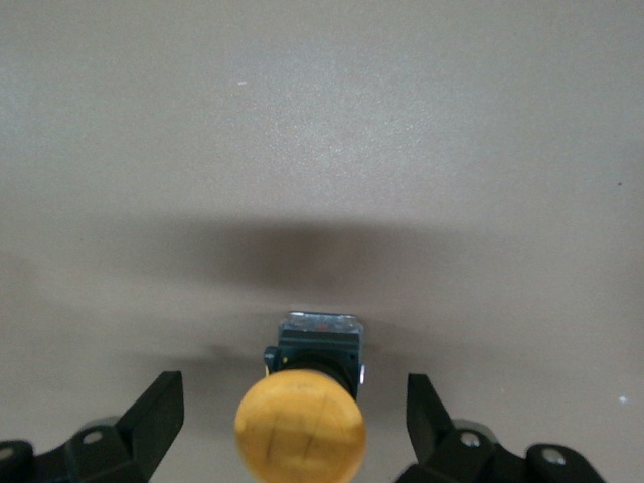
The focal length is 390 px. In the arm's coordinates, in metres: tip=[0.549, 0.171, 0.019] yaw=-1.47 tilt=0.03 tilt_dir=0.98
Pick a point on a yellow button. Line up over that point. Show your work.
Yellow button: pixel (300, 427)
Spot straight below the gripper: (298, 384)
Error right in the image ≈ 0.004 m
Error up in the image ≈ 0.014 m, ignoring height (the point only appears below the landing spot because of the viewpoint)
Image right, in the arm's axes = (cos(yaw), sin(yaw)) = (cos(-1.47), sin(-1.47)) = (0.101, -0.995)
Image up, in the arm's axes = (-sin(yaw), cos(yaw)) = (0.995, 0.101)
Move = error right * image right + error up * image up = 0.004 * (0.101, -0.995) + 0.014 * (0.995, 0.101) = (0.014, -0.003) m
New position = tip + move = (0.549, 0.171) + (0.014, -0.003) = (0.563, 0.168) m
Distance to move = sqrt(0.014^2 + (-0.003)^2) = 0.014 m
Lined up before moving (within 0.02 m)? 0.014 < 0.02, so yes
